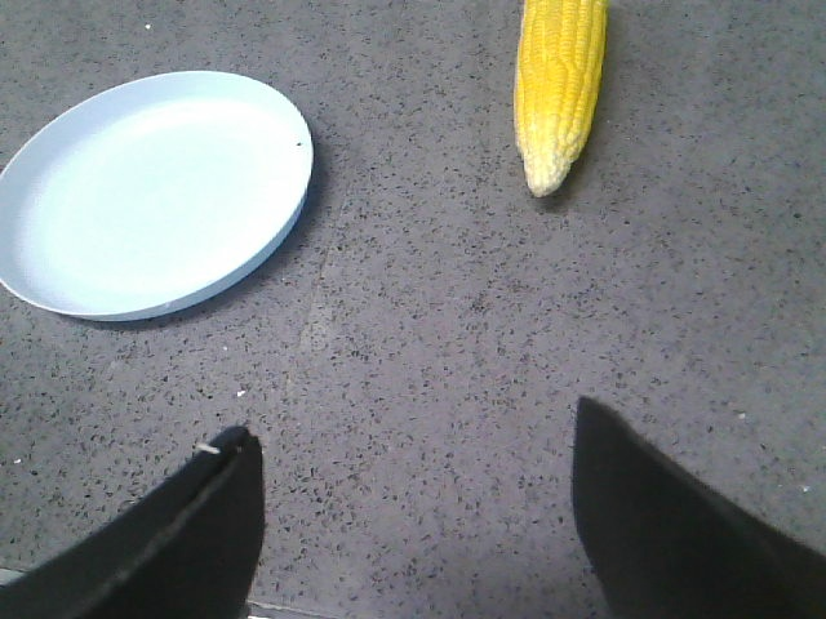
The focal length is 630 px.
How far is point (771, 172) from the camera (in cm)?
34.5
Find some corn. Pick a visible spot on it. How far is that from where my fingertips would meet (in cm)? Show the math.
Where the fingertips would meet: pixel (425, 468), depth: about 11.7 cm
Corn: pixel (558, 80), depth: about 34.3 cm
Ahead = object depth - fingertip depth = 34.3 - 11.7 = 22.6 cm
Right of the fingertips: about 7.7 cm
Down from the fingertips: about -14.7 cm
Distance = sqrt(ahead^2 + right^2 + down^2) = sqrt(22.6^2 + 7.7^2 + (-14.7)^2) = 28.0 cm
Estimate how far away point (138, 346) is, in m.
0.321
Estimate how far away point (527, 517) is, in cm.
25.6
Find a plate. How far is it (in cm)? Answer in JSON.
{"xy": [156, 190], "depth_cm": 37.8}
